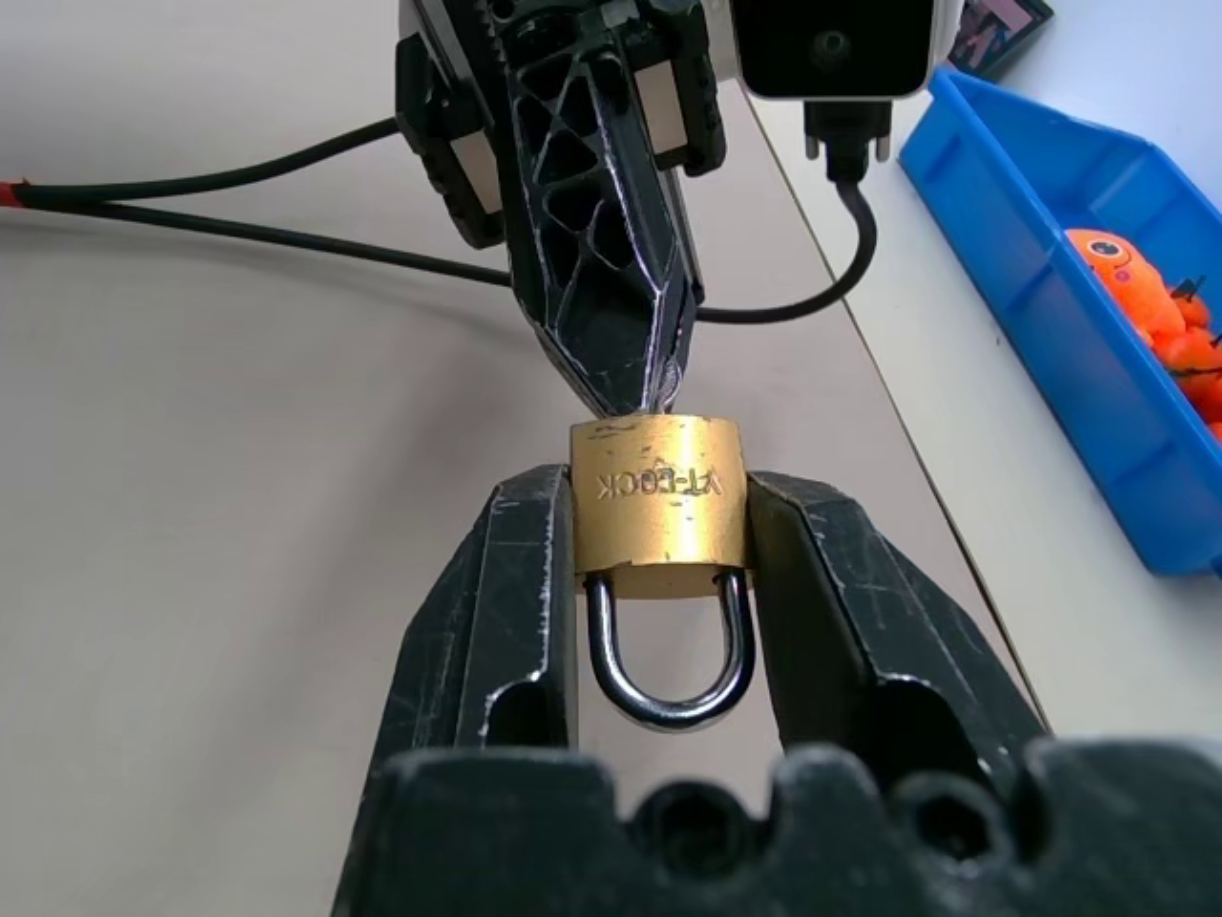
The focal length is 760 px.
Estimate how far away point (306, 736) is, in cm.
17.9
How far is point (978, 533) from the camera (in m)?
0.32
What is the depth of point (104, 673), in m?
0.17
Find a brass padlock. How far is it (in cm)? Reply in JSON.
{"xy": [659, 478], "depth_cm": 10.0}
